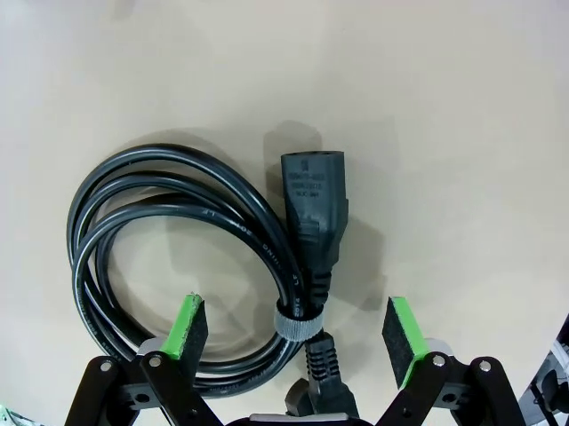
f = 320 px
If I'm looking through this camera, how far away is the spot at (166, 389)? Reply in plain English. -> Roughly 7.9 cm.
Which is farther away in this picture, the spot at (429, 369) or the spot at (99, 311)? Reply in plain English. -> The spot at (99, 311), it's more distant.
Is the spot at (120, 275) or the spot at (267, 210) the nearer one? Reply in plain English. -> That's the spot at (267, 210).
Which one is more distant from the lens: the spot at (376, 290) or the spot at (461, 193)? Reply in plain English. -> The spot at (376, 290), it's more distant.
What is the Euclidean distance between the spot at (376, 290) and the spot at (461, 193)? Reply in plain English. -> My estimate is 6.3 cm.
